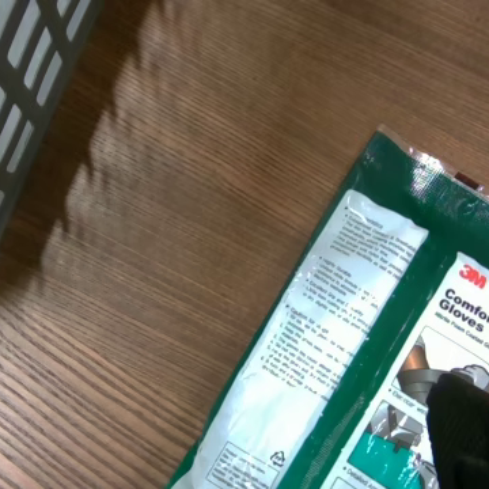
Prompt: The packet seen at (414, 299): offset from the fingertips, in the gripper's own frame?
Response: Right by 11.9cm; down by 6.3cm; forward by 13.7cm

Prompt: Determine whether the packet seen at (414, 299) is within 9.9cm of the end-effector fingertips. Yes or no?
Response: No

